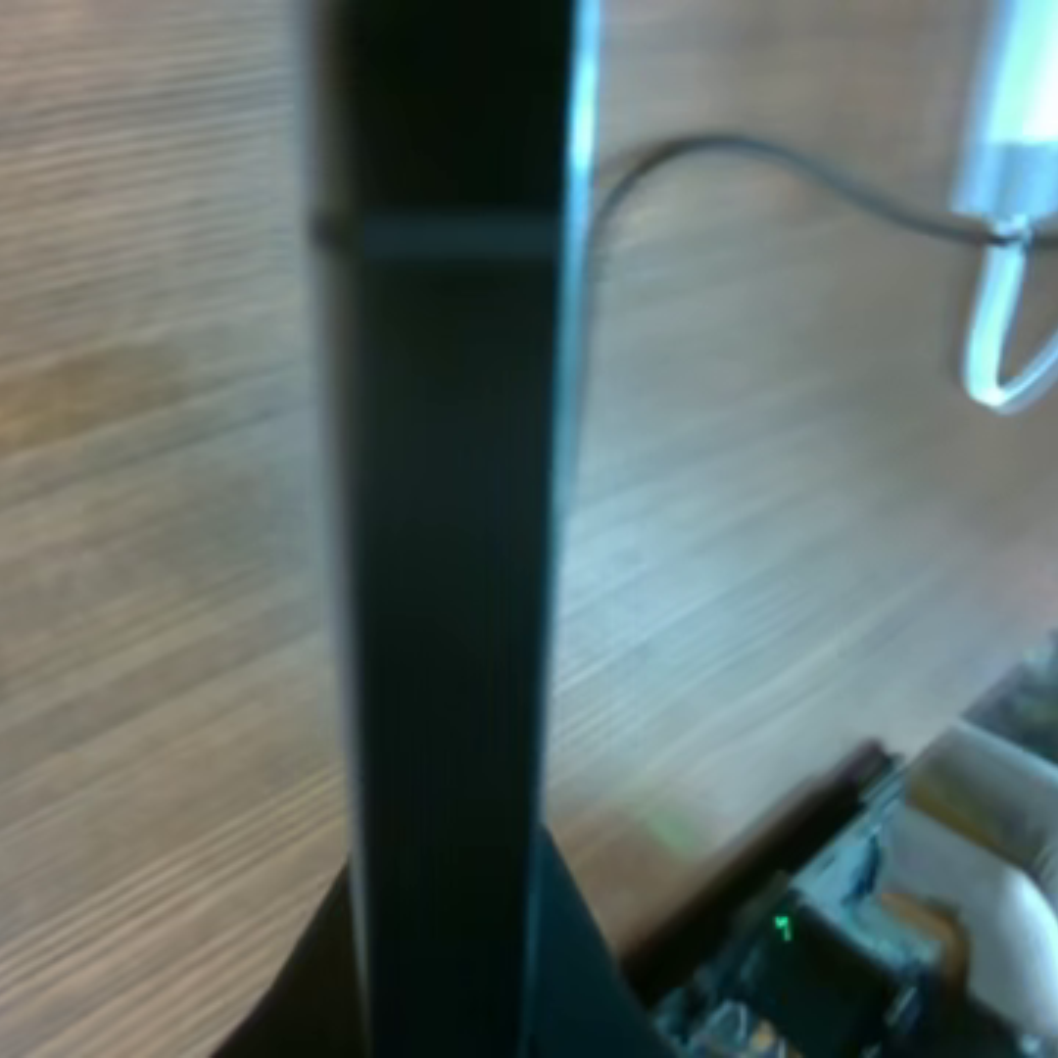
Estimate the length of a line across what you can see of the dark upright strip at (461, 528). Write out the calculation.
True span: about 1.1 cm
Endpoints: (338, 523), (552, 532)
Span in pixels = sqrt((552 - 338)^2 + (532 - 523)^2) = 214 px
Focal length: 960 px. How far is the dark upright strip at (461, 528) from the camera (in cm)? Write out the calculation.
Distance = focal length * true span / span in pixels = 960 * 1.1 / 214 = 4.9 cm
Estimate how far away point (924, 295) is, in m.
0.41
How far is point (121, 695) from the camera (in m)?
0.23
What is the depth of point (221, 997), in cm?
29.1
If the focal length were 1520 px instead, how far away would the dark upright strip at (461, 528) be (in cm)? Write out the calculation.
Distance = focal length * true span / span in pixels = 1520 * 1.1 / 214 = 7.8 cm
